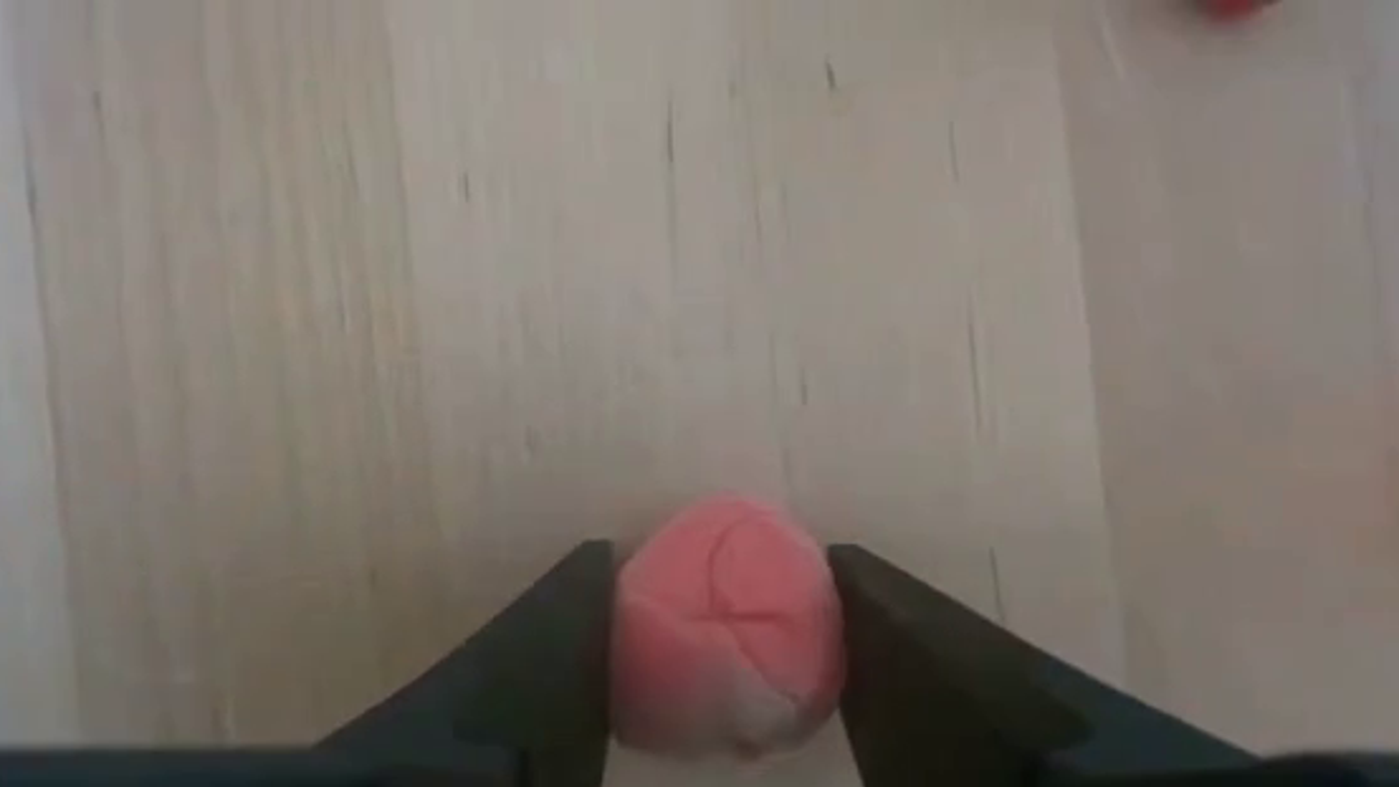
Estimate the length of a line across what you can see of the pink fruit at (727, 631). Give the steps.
Actual size ~ 3.0 cm
Opposite edges: (727, 497), (727, 752)
Apparent size = 752 - 497 = 255 px
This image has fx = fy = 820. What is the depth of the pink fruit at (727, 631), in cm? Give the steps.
Depth = focal length * actual size / apparent size = 820 * 3.0 / 255 = 9.6 cm
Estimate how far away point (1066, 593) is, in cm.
11.7
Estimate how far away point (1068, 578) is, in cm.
11.7
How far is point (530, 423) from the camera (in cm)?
10.9
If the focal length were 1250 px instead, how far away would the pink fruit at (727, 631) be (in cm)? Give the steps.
Depth = focal length * actual size / apparent size = 1250 * 3.0 / 255 = 14.7 cm
